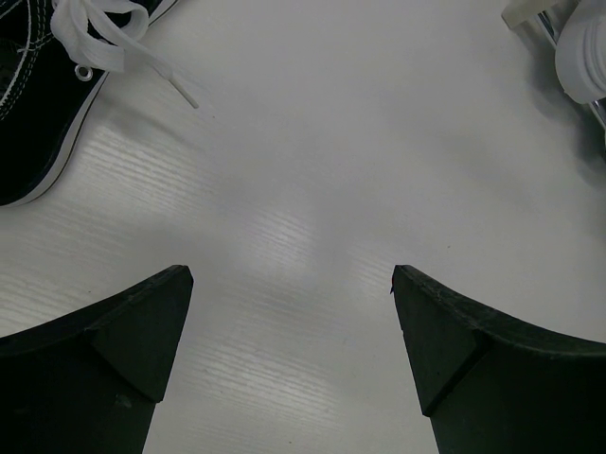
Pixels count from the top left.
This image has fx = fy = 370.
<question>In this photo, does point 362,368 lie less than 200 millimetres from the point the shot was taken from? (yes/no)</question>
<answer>no</answer>
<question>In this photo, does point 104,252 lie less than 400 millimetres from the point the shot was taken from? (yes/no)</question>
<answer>yes</answer>
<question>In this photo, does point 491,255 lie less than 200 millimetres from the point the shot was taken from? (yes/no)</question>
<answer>no</answer>
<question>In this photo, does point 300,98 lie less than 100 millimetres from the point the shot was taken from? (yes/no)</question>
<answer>no</answer>
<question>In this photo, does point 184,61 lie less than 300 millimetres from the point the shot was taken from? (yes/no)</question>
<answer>yes</answer>
